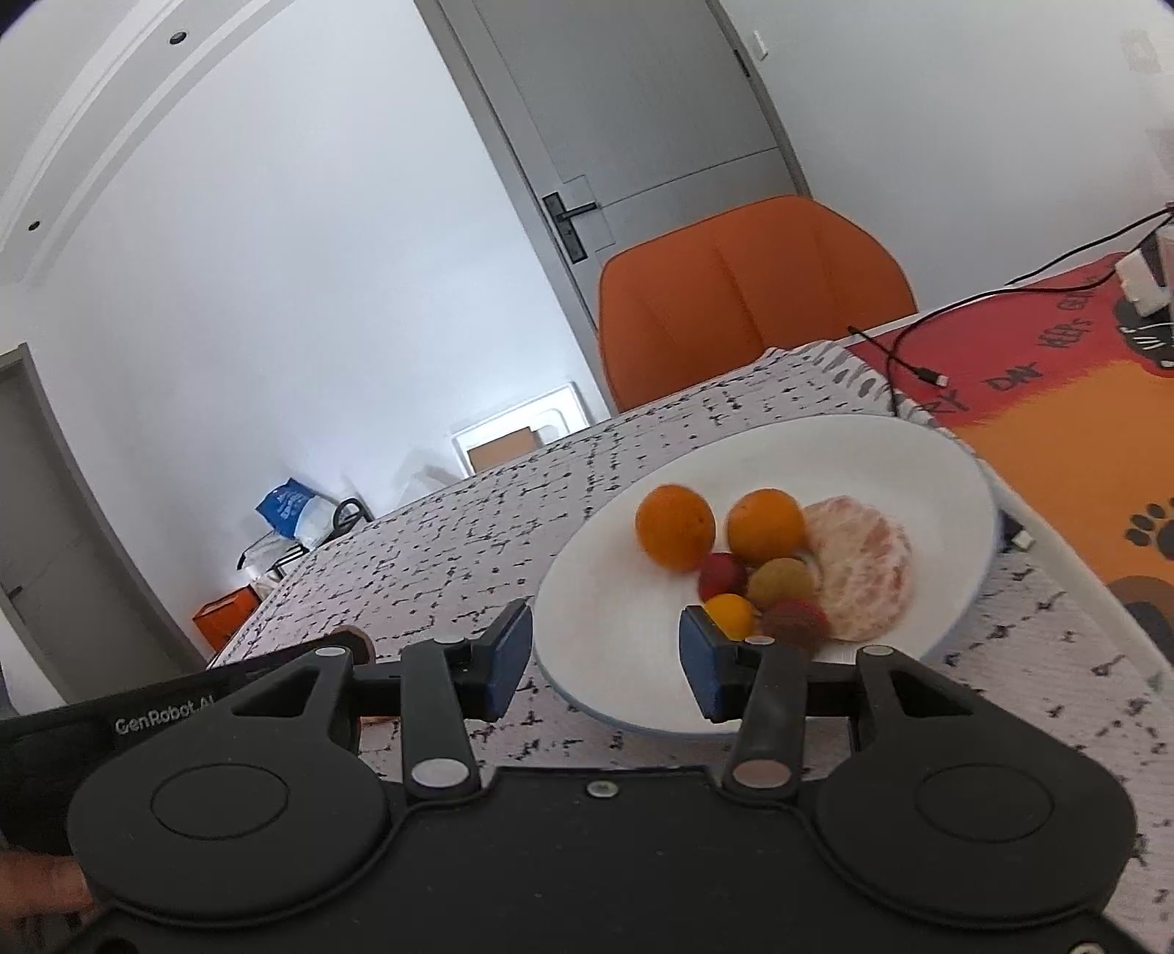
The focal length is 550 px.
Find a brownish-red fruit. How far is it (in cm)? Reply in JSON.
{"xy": [723, 574], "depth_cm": 22.8}
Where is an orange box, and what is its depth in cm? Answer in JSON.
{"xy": [226, 614], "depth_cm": 202.4}
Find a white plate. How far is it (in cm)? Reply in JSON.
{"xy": [609, 607], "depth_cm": 25.3}
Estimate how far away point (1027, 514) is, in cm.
18.6
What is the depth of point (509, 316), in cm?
167.4
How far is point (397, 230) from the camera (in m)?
1.552
